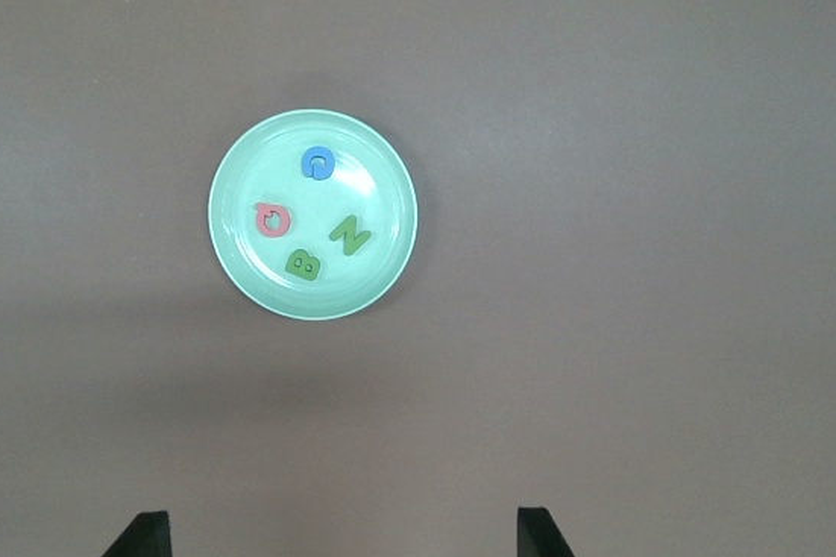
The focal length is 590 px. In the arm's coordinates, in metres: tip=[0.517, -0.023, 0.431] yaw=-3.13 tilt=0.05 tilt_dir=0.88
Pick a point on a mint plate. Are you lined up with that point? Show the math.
Mint plate: at (384, 190)
Spot straight below the gripper: (382, 298)
Offset right in the image ≈ 0.003 m
Offset up in the image ≈ 0.107 m
Image right, in the arm's axes = (cos(yaw), sin(yaw)) = (cos(-3.13), sin(-3.13)) = (-1.000, -0.012)
Image up, in the arm's axes = (-sin(yaw), cos(yaw)) = (0.012, -1.000)
Move = offset right · image right + offset up · image up = 0.003 · (-1.000, -0.012) + 0.107 · (0.012, -1.000) = (-0.002, -0.107) m
Goal = tip + move = (0.517, -0.023) + (-0.002, -0.107) = (0.515, -0.130) m
Length of the move = √((-0.002)² + (-0.107)²) = 0.107 m
Lined up (within 0.02 m)? 0.107 ≥ 0.02, so no
